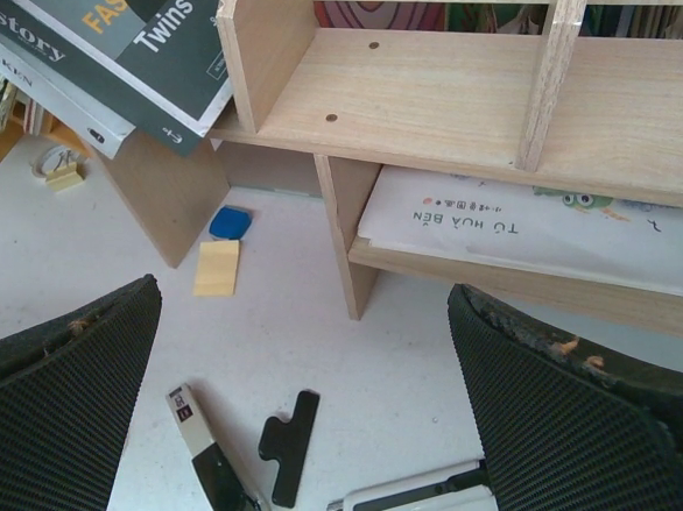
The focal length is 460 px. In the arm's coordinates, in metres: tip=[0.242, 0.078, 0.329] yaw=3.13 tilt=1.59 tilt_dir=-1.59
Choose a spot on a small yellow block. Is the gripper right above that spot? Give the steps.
Small yellow block: at (218, 255)
Where the gripper would land: (373, 498)
Gap right in the image ≈ -0.171 m
Gap up in the image ≈ 0.277 m
Image right, in the arm's axes = (cos(yaw), sin(yaw)) = (cos(3.13), sin(3.13)) = (-1.000, 0.012)
Image up, in the arm's axes = (-sin(yaw), cos(yaw)) = (-0.012, -1.000)
Move = gap right · image right + gap up · image up = -0.171 · (-1.000, 0.012) + 0.277 · (-0.012, -1.000) = (0.168, -0.279) m
Target = tip + move = (0.242, 0.078) + (0.168, -0.279) = (0.410, -0.201) m
Length of the move = √(0.168² + (-0.279)²) = 0.326 m
Lined up (within 0.02 m)? 0.326 ≥ 0.02, so no
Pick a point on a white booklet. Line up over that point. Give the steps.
White booklet: at (572, 234)
Where the gripper would land: (373, 498)
Gap right in the image ≈ 0.176 m
Gap up in the image ≈ 0.151 m
Image right, in the arm's axes = (cos(yaw), sin(yaw)) = (cos(3.13), sin(3.13)) = (-1.000, 0.012)
Image up, in the arm's axes = (-sin(yaw), cos(yaw)) = (-0.012, -1.000)
Move = gap right · image right + gap up · image up = 0.176 · (-1.000, 0.012) + 0.151 · (-0.012, -1.000) = (-0.178, -0.149) m
Target = tip + move = (0.242, 0.078) + (-0.178, -0.149) = (0.064, -0.071) m
Length of the move = √((-0.178)² + (-0.149)²) = 0.232 m
Lined up to begin with (within 0.02 m)? 0.232 ≥ 0.02, so no
